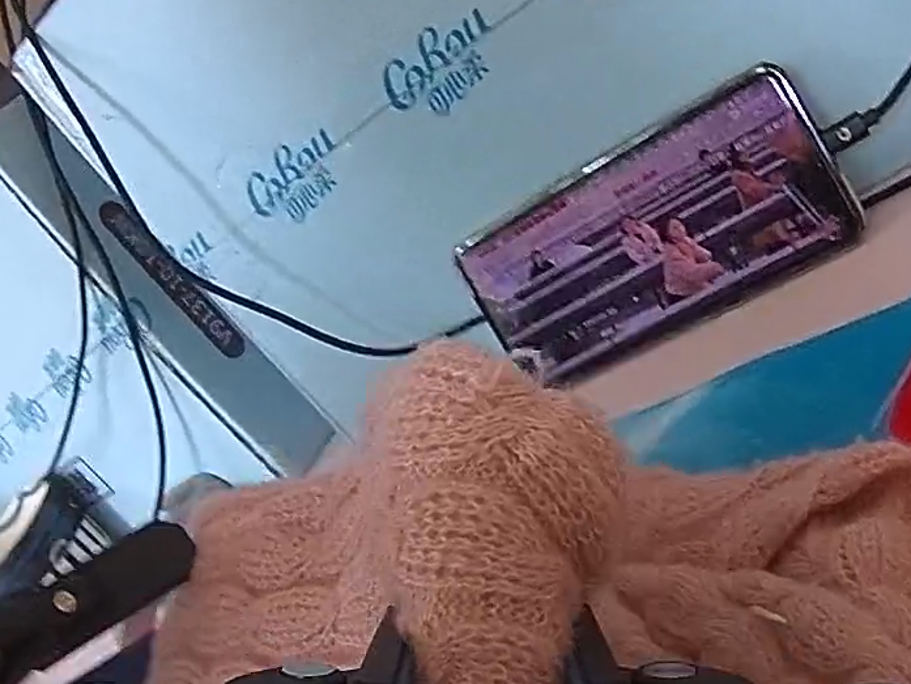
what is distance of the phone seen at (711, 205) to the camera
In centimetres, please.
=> 35.7 centimetres
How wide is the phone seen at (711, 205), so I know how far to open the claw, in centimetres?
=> 7.4 centimetres
